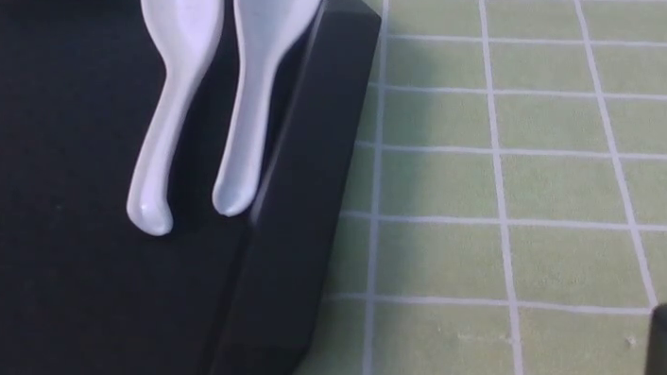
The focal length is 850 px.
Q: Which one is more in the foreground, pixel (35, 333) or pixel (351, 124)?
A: Of pixel (35, 333) and pixel (351, 124), the one in front from the camera's view is pixel (35, 333).
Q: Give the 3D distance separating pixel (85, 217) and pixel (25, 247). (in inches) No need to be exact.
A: The segment joining pixel (85, 217) and pixel (25, 247) has a length of 1 inch.
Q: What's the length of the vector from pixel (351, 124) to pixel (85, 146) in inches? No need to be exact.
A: A string stretched from pixel (351, 124) to pixel (85, 146) would measure 4 inches.
